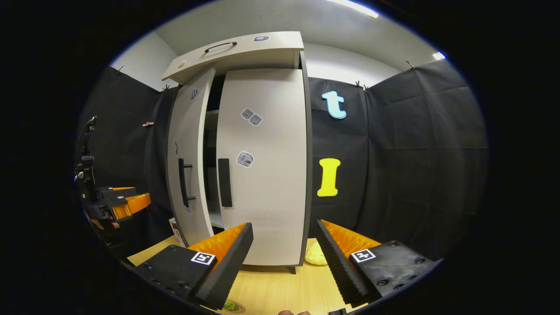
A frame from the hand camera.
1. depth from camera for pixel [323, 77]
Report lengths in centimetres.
Roughly 107.8 cm from the viewpoint.
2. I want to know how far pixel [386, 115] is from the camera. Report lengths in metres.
Pixel [386, 115] sits about 0.809 m away.
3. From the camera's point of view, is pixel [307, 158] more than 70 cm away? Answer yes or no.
No.
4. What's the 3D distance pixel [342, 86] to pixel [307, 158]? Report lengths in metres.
Close to 1.146 m.
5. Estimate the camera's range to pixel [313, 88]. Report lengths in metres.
Approximately 1.031 m.
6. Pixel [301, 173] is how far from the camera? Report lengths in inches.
Estimated at 15.3 in.
